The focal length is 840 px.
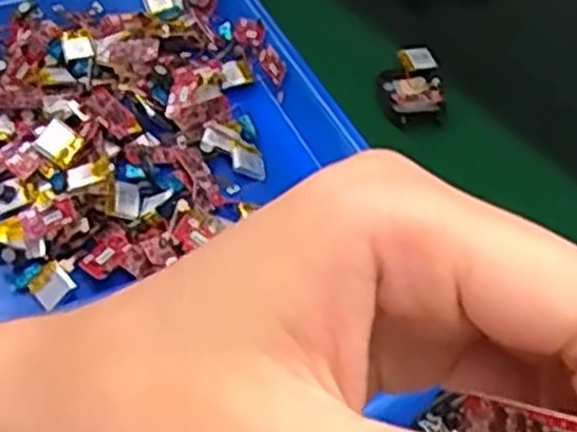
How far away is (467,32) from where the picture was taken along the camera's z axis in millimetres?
1506

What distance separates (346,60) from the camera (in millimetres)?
815

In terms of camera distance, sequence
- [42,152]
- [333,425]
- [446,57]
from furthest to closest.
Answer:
[446,57]
[42,152]
[333,425]

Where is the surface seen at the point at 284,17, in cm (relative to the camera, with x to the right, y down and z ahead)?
(-0.3, -17.8, 73.7)

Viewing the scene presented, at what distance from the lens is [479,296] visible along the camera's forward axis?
127mm

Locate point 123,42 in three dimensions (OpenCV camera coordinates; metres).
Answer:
(-0.095, -0.100, 0.478)

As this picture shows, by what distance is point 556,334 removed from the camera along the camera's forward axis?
12.6cm

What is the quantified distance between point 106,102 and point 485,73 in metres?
1.22

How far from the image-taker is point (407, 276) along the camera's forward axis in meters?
0.13

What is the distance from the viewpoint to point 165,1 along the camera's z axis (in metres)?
0.53

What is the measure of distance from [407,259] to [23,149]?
0.35 meters

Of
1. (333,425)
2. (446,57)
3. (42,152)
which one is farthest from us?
(446,57)

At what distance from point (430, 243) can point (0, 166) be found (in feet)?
1.19

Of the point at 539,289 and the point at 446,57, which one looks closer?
the point at 539,289

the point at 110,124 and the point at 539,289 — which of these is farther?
the point at 110,124

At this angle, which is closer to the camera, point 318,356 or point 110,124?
point 318,356

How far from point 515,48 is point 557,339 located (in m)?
1.50

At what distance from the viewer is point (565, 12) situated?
1.50m

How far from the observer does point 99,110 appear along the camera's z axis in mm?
446

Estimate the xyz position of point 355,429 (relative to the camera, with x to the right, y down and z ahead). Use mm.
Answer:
(10, 31, 125)

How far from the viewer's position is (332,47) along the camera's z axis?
0.80 metres

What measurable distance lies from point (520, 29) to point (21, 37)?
3.922ft
